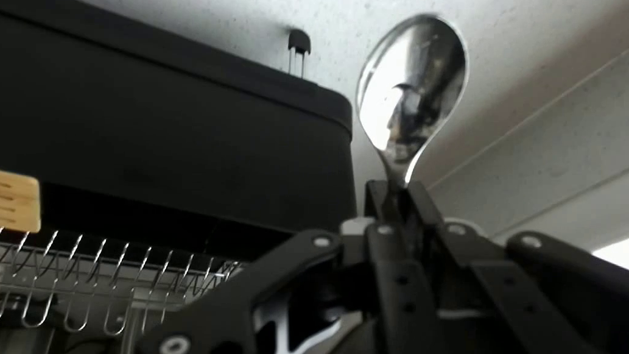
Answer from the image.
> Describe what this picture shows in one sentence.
A black robotic gripper holds up a shiny metal spoon near a large black box-like object and a wire rack.
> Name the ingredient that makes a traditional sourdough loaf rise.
A sourdough starter
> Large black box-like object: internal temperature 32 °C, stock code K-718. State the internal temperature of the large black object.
Its internal temperature is 32 °C.
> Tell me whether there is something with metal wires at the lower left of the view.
Yes, there is.
> Say whether the spot at (x=153, y=45) is located less than 12 cm from the camera that shot this. Reply YES or NO.
NO.
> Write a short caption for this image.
Gripper holding a shiny spoon
> What distance separates the silver spoon seen at (x=413, y=78) from the camera? [cm] Roughly is fine. Answer in a sentence.
The depth is 17 cm.
> Tell me the distance from the viewpoint to the spot at (x=9, y=24). [cm] Roughly is fine. Tell me briefly.
About 25 cm.
